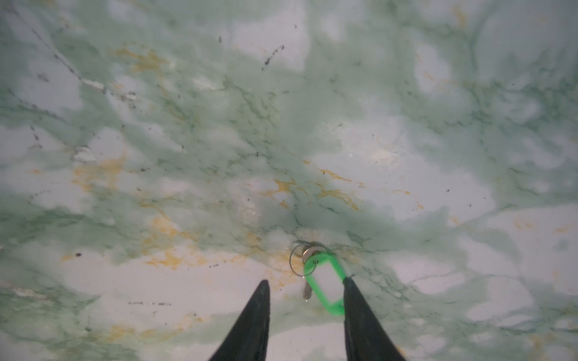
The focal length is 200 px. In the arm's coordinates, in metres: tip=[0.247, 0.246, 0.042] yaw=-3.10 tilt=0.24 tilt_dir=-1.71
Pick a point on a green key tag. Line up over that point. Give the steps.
Green key tag: at (326, 273)
Spot straight below the gripper: (299, 249)
Offset right in the image ≈ 0.017 m
Offset up in the image ≈ -0.018 m
Image right, in the arm's axes = (cos(yaw), sin(yaw)) = (cos(-3.10), sin(-3.10)) = (-0.999, -0.042)
Image up, in the arm's axes = (-sin(yaw), cos(yaw)) = (0.042, -0.999)
Move = offset right * image right + offset up * image up = 0.017 * (-0.999, -0.042) + (-0.018) * (0.042, -0.999) = (-0.018, 0.017) m
Target = tip + move = (0.247, 0.246) + (-0.018, 0.017) = (0.229, 0.263) m
Length of the move = sqrt((-0.018)^2 + 0.017^2) = 0.025 m
Already lined up (within 0.02 m)? 0.025 >= 0.02, so no
